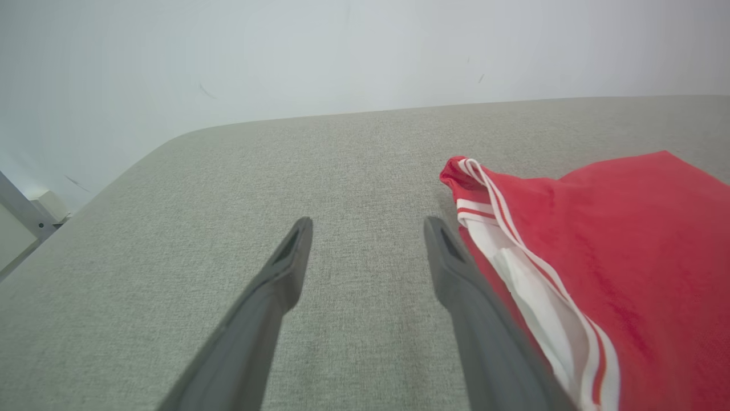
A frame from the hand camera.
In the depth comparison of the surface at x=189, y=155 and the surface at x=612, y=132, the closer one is the surface at x=612, y=132.
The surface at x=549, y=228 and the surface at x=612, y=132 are 22.9 cm apart.
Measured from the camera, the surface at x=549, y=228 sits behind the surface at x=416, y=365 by 2.7 cm.
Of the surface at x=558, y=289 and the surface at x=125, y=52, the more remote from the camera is the surface at x=125, y=52.
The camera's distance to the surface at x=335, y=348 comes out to 16.1 cm.
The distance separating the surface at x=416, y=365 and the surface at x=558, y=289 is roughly 8.6 cm.
